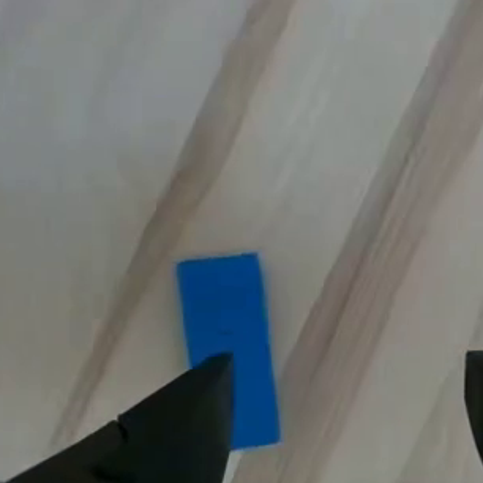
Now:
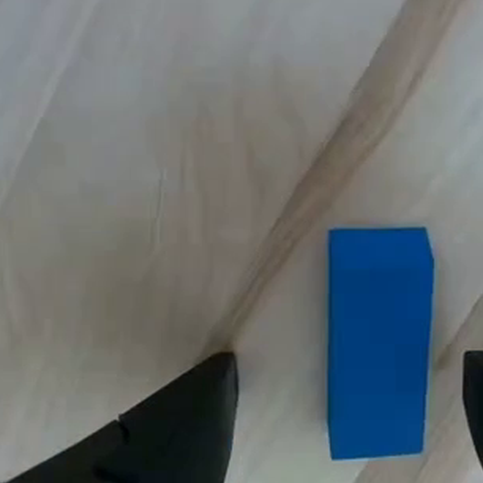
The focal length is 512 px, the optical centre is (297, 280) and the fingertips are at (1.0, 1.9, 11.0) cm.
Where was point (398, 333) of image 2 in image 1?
[245, 338]
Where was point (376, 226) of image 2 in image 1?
[215, 256]
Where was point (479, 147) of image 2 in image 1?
[294, 179]
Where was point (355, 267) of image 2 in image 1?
[203, 290]
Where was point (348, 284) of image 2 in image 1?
[196, 302]
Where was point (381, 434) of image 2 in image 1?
[247, 429]
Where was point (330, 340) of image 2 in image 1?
[191, 351]
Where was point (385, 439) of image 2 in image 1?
[248, 430]
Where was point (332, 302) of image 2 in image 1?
[186, 318]
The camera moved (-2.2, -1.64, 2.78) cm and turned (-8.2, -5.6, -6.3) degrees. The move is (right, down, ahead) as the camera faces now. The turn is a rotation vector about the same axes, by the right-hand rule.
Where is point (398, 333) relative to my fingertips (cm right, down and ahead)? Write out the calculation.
In image 1: (245, 338)
Lens distortion: small
Without the rotation = (245, 338) rotated by (8.2, 5.6, 6.3) degrees = (293, 261)
Disparity in x = 293 − 398 = -105 px
Pixels from centre = 293 − 297 = -4 px
Depth = (focal length × move right − pixels from centre × move ahead) ÷ disparity = (512 × (-2.2) − (-4) × 2.78) ÷ (-105) = (-1126.4 − (-11.12)) ÷ (-105) = -1115.28 ÷ (-105) = 10.6 cm
Right of the camera = (x − centre x) × depth ÷ focal length = (398 − 297) × 10.6 ÷ 512 = 2.1 cm
Down from the camera = (y − centre y) × depth ÷ focal length = (333 − 280) × 10.6 ÷ 512 = 1.1 cm
From the fingertips = (right, down, depth) − fingertips = (2.1, 1.1, 10.6) − (1.0, 1.9, 11.0) = (1.1, -0.8, -0.4) cm
Between the fingers? yes
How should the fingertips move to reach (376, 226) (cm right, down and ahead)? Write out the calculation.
In image 1: (215, 256)
Lens distortion: small
Without the rotation = (215, 256) rotated by (8.2, 5.6, 6.3) degrees = (272, 176)
Disparity in x = 272 − 376 = -104 px
Pixels from centre = 272 − 297 = -25 px
Depth = (focal length × move right − pixels from centre × move ahead) ÷ disparity = (512 × (-2.2) − (-25) × 2.78) ÷ (-104) = (-1126.4 − (-69.5)) ÷ (-104) = -1056.9 ÷ (-104) = 10.2 cm
Right of the camera = (x − centre x) × depth ÷ focal length = (376 − 297) × 10.2 ÷ 512 = 1.6 cm
Down from the camera = (y − centre y) × depth ÷ focal length = (226 − 280) × 10.2 ÷ 512 = -1.1 cm
From the fingertips = (right, down, depth) − fingertips = (1.6, -1.1, 10.2) − (1.0, 1.9, 11.0) = (0.6, -3.0, -0.8) cm
Between the fingers? no
